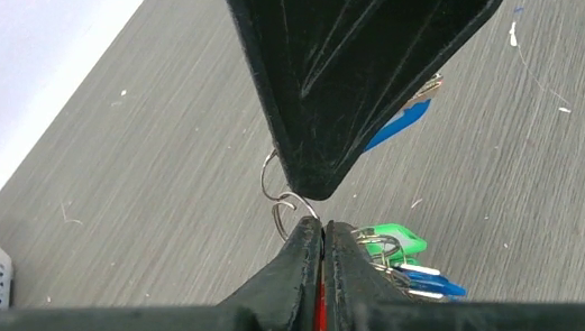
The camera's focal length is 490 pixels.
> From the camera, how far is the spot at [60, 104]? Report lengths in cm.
67.7
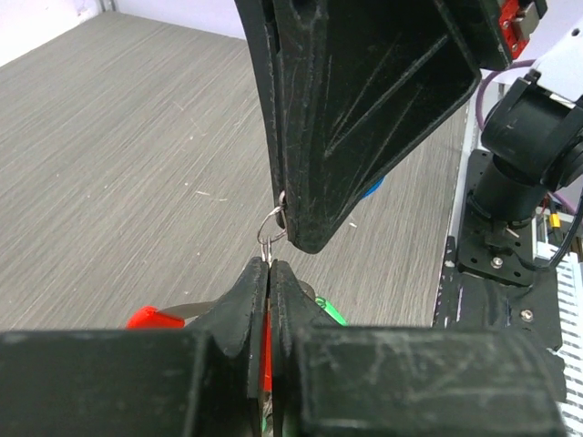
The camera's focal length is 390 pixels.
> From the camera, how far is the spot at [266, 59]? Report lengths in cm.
11.5
